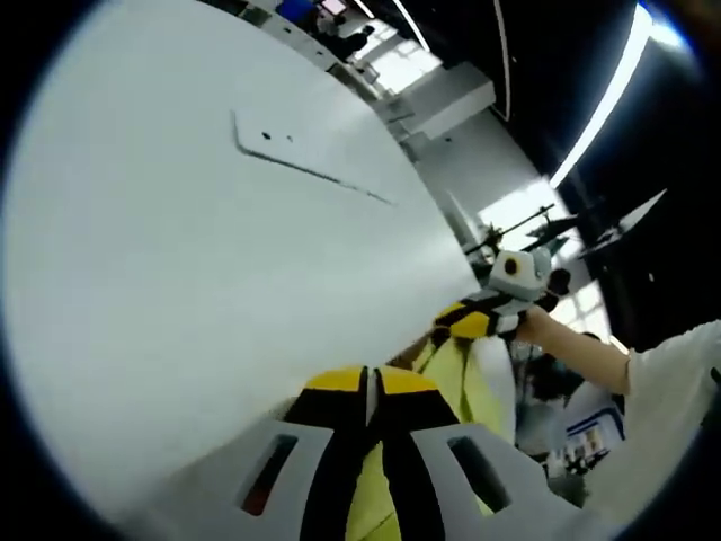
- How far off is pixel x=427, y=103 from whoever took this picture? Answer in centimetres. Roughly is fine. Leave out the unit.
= 337
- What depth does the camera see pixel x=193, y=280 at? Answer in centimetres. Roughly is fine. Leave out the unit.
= 9
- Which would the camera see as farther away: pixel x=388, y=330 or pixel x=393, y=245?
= pixel x=393, y=245
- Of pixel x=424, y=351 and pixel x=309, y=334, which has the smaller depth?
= pixel x=309, y=334
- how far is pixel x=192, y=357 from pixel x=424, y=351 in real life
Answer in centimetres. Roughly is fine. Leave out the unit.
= 19
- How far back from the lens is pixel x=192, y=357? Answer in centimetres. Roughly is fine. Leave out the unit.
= 7
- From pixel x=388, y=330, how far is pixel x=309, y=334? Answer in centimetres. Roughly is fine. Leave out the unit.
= 8
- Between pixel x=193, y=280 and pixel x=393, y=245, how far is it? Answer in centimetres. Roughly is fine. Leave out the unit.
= 23
